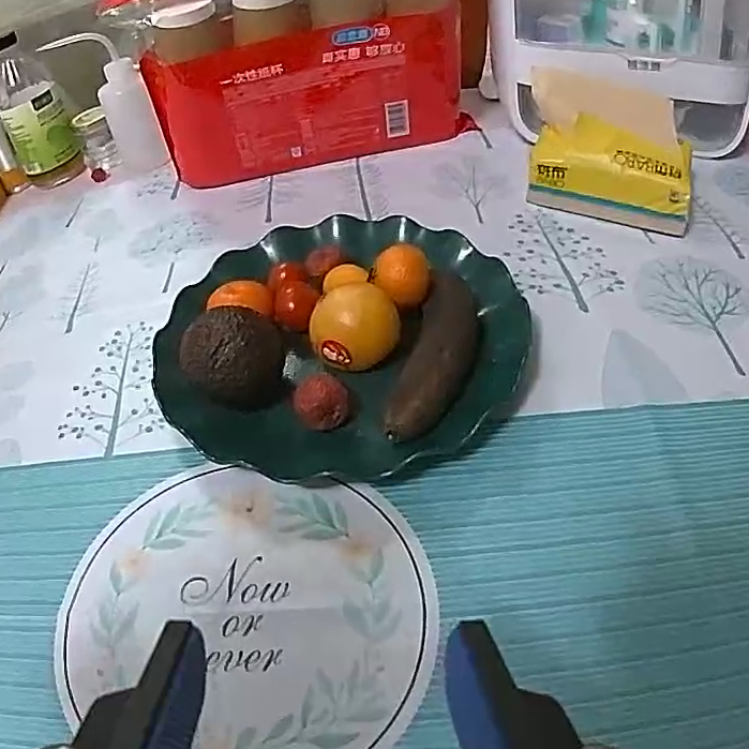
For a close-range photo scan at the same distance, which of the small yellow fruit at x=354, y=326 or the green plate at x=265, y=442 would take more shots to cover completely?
The green plate
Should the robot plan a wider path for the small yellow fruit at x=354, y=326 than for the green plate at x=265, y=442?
No
